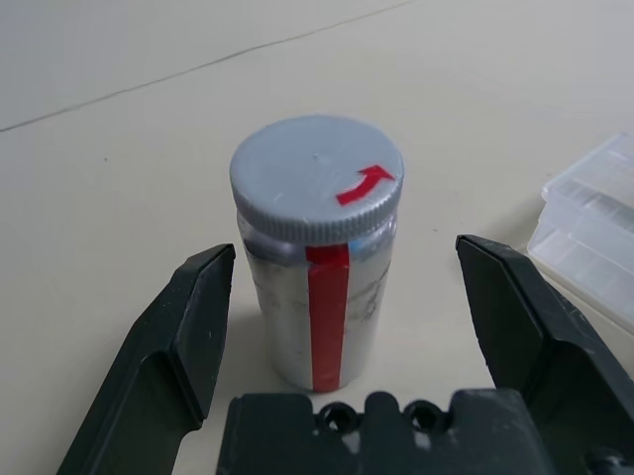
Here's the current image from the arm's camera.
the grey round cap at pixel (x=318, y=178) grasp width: 44mm
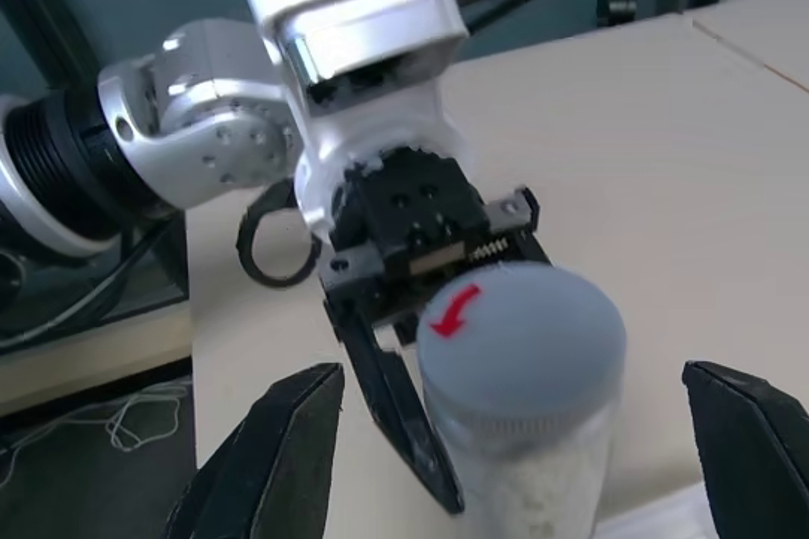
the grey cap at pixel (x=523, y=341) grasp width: 52mm
